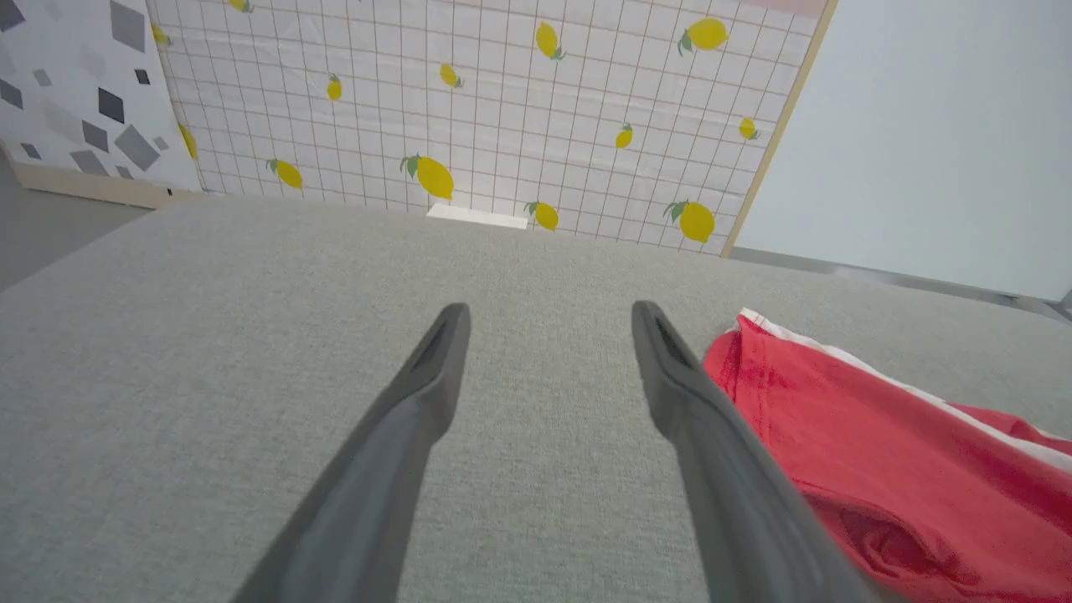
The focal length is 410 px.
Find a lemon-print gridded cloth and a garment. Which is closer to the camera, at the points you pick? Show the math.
Lemon-print gridded cloth: at (590, 107), depth ≈ 74.8 cm
Garment: at (932, 480), depth ≈ 21.1 cm
Compare the depths: 21.1 < 74.8
Closer: garment
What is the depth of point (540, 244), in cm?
38.2
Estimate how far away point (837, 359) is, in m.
0.27
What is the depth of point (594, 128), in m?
0.77
